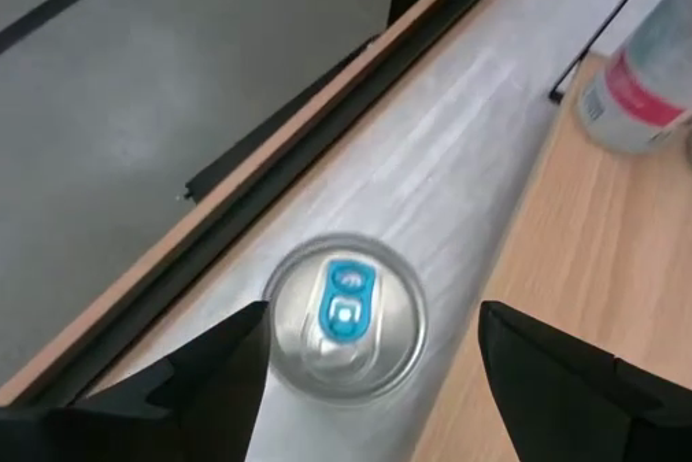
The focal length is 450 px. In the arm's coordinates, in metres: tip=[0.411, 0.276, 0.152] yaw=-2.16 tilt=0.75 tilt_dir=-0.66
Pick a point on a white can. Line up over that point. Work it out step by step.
White can: pixel (688, 61)
Where the gripper would land: (335, 376)
Offset right in the picture ≈ 0.156 m
Offset up in the picture ≈ 0.128 m
Picture right, in the arm's axes = (cos(yaw), sin(yaw)) = (cos(-2.16), sin(-2.16)) = (-0.556, -0.831)
Picture up, in the arm's axes = (-sin(yaw), cos(yaw)) = (0.831, -0.556)
Move = offset right × picture right + offset up × picture up = 0.156 × (-0.556, -0.831) + 0.128 × (0.831, -0.556) = (0.020, -0.201) m
Goal = tip + move = (0.411, 0.276) + (0.020, -0.201) = (0.431, 0.075) m
Distance to move = √(0.020² + (-0.201)²) = 0.202 m
Lined up to begin with (within 0.02 m)? 0.202 ≥ 0.02, so no
